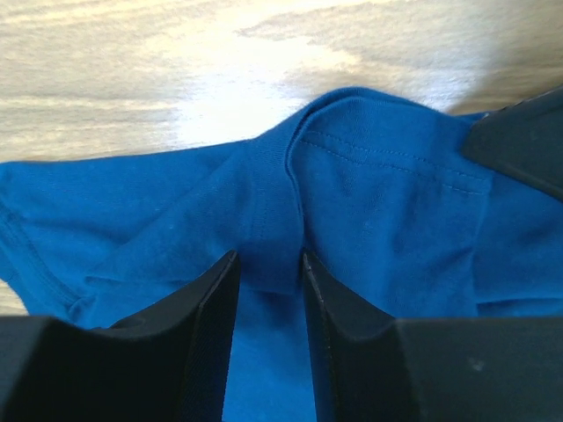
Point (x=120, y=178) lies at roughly 160 mm from the camera.
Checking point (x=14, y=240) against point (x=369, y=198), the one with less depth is point (x=369, y=198).
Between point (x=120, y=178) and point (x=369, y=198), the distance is 113 mm.
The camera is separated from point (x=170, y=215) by 145 mm.
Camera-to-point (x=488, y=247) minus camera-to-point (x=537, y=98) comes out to 42 mm.
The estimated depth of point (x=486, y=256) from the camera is 141 mm.
